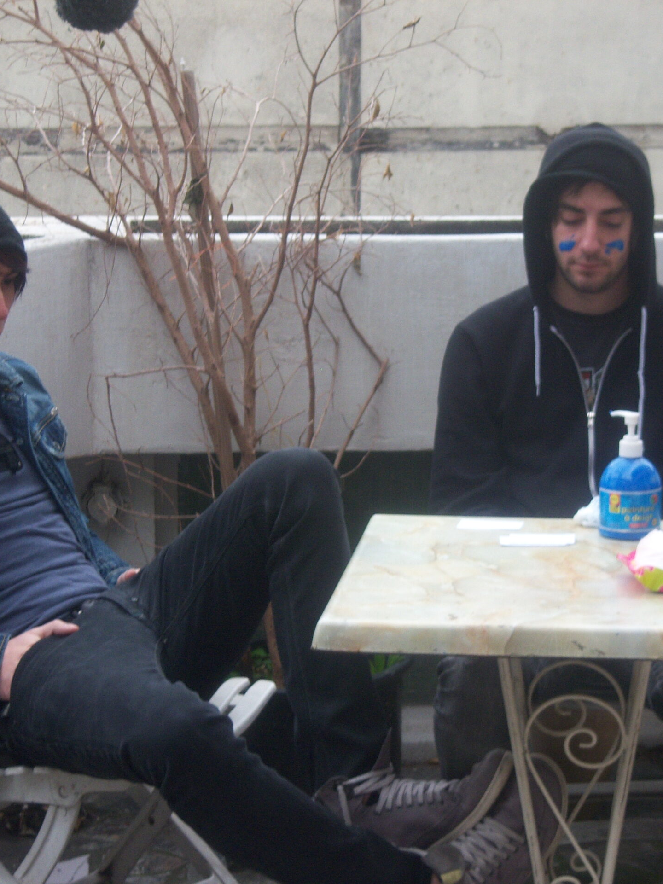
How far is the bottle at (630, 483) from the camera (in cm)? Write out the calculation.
Endpoints: (632, 411), (629, 539)
True span ~ 18.4 cm
Span in the image = sqrt((632 - 629)**2 + (539 - 411)**2) = 128 px
Focal length ~ 2280 px
Depth = focal length * true span / span in the image = 2280 * 18.4 / 128 = 327.8 cm
